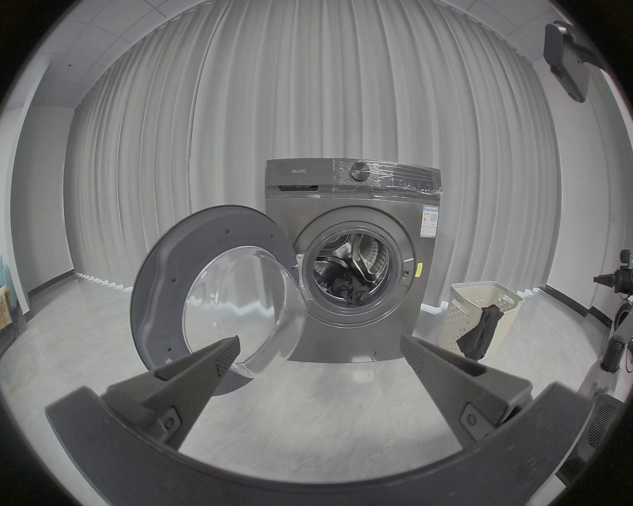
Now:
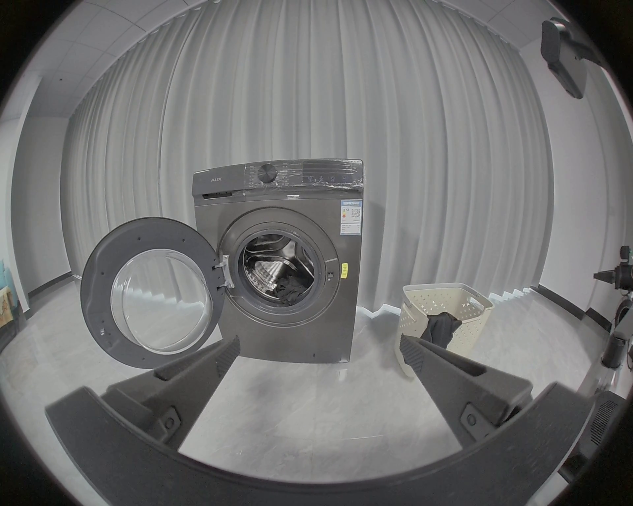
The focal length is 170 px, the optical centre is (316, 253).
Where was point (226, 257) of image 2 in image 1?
[300, 256]
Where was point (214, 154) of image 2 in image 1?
[259, 146]
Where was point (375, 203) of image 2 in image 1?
hidden
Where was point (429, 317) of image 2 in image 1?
[483, 309]
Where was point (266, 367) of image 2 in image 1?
[325, 370]
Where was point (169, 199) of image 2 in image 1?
[200, 193]
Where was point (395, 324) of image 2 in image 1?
[432, 321]
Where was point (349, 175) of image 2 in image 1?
[431, 183]
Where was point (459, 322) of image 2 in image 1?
[502, 314]
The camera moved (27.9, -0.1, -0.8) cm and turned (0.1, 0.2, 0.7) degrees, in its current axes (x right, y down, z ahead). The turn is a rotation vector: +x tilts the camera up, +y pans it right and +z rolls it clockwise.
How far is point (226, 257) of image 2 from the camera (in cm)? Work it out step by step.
Match in image 1: (300, 256)
Lens distortion: too large to triangulate
Estimated depth ≈ 58.8 cm
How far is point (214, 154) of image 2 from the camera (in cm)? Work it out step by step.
Match in image 1: (259, 146)
Lens distortion: too large to triangulate
Estimated depth ≈ 84.7 cm
